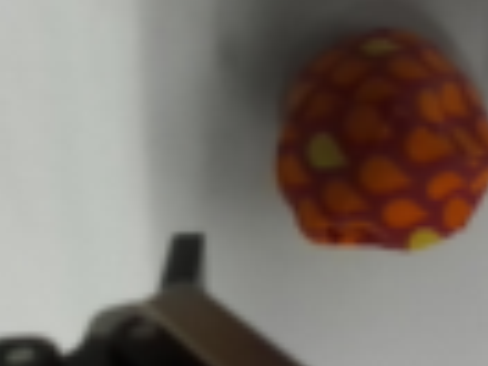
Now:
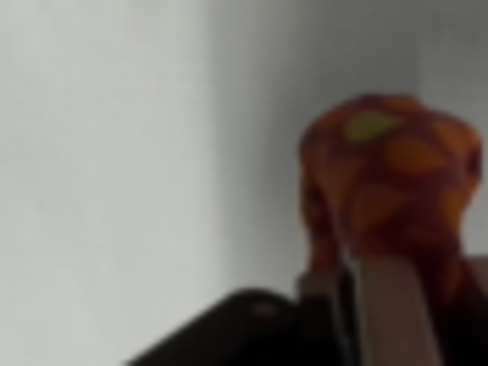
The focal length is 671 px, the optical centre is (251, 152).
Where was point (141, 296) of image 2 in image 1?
[105, 285]
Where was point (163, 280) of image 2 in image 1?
[129, 268]
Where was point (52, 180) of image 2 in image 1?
[11, 163]
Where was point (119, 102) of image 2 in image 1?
[85, 83]
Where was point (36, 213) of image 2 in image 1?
out of view
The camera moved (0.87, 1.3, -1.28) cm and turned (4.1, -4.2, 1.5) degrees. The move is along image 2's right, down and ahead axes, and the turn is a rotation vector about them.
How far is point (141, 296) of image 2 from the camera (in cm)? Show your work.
Match in image 1: (105, 285)
Lens distortion: small
Corrected for the turn = (105, 285) rotated by (-4.1, 4.2, -1.5) degrees = (158, 337)
Parallax in y = 337 - 296 = 41 px
Pixels from centre = 337 - 152 = 185 px
Depth = (focal length * move down - pixels from centre * move ahead) / parallax = (671 * 1.3 - 185 * (-1.28)) / 41 = (872.3 - (-236.8)) / 41 = 1109.1 / 41 = 27.1 cm
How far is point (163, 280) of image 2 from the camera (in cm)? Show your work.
Match in image 1: (129, 268)
Lens distortion: small
Corrected for the turn = (129, 268) rotated by (-4.1, 4.2, -1.5) degrees = (181, 319)
Parallax in y = 319 - 280 = 39 px
Pixels from centre = 319 - 152 = 167 px
Depth = (focal length * move down - pixels from centre * move ahead) / parallax = (671 * 1.3 - 167 * (-1.28)) / 39 = (872.3 - (-213.76)) / 39 = 1086.06 / 39 = 27.8 cm
